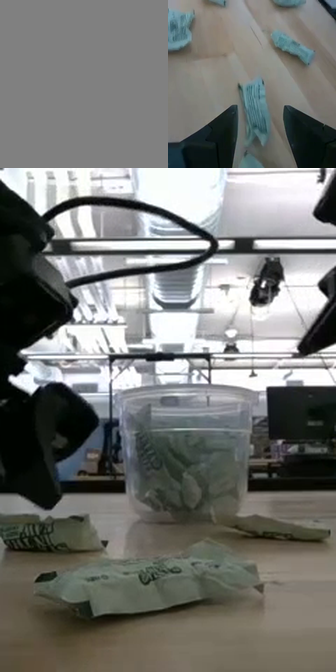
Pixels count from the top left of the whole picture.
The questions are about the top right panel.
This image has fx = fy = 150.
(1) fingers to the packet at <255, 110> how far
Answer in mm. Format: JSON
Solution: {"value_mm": 14}
